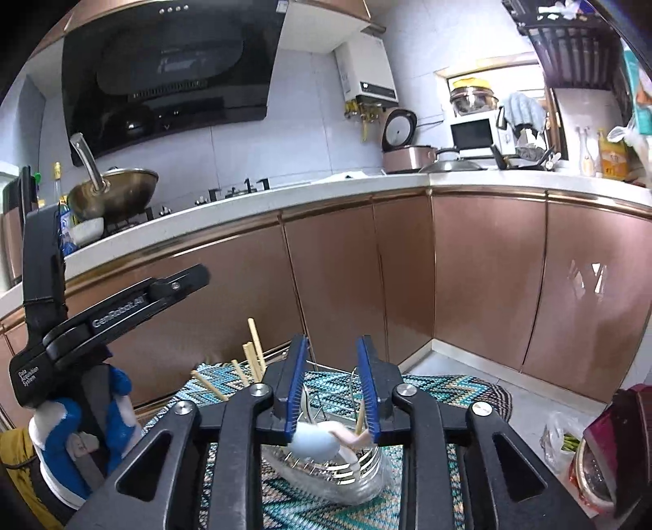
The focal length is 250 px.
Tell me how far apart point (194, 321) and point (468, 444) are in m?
0.554

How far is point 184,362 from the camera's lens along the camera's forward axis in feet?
1.601

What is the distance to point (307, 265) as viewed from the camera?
0.629 m

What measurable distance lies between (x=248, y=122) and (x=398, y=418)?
1233 millimetres

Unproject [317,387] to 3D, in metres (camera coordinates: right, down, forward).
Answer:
(-0.026, 0.190, 0.407)

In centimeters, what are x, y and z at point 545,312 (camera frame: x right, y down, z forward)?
(70.3, 11.1, 60.0)

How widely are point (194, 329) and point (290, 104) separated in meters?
1.136

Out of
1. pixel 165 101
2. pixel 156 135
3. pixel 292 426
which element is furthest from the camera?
pixel 156 135

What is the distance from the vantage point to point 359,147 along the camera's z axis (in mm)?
1318

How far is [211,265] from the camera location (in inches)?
19.33

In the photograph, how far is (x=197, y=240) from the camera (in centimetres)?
46.2

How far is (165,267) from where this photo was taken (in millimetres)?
431

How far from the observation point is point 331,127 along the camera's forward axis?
119.1 cm

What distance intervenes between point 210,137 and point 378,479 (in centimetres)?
121.2

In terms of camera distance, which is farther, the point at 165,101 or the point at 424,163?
the point at 424,163

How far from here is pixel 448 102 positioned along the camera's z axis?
1.093m

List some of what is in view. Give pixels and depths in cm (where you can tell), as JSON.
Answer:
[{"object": "wire utensil holder", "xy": [346, 469]}, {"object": "red bag", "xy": [624, 443]}, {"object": "blue zigzag mat", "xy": [439, 387], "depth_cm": 35.6}, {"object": "white counter", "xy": [285, 195], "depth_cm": 54.8}, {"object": "wok", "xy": [114, 195]}, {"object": "rice cooker", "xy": [408, 156], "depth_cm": 117.9}]

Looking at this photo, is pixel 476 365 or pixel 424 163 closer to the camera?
pixel 476 365
